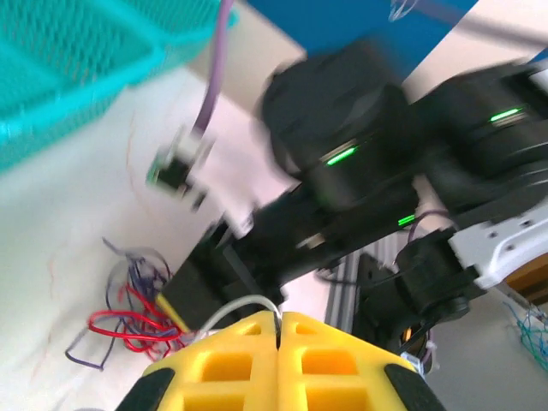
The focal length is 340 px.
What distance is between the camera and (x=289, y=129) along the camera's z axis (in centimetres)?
15.1

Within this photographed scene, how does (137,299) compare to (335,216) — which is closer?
(335,216)

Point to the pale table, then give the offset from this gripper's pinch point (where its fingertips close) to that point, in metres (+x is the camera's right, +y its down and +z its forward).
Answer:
(51, 257), offset (-0.183, 0.008, 0.179)

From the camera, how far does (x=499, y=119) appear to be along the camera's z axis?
176mm

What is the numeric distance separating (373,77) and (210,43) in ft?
1.786

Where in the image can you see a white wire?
(231, 305)

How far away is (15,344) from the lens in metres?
0.226

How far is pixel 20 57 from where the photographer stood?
0.374 metres

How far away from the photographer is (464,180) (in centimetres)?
17.2

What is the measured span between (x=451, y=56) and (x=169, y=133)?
452mm

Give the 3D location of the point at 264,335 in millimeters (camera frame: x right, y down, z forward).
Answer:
(-2, 30, 78)

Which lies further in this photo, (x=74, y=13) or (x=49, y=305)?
(x=74, y=13)

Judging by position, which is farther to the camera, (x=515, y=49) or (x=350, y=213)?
(x=515, y=49)

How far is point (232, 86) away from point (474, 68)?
0.417 meters

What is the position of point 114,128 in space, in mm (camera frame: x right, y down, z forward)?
(-190, -90, 397)

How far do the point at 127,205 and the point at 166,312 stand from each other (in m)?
0.152

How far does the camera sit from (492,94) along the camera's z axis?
186 millimetres

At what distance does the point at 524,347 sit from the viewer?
62.6 centimetres

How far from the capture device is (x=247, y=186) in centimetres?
47.0
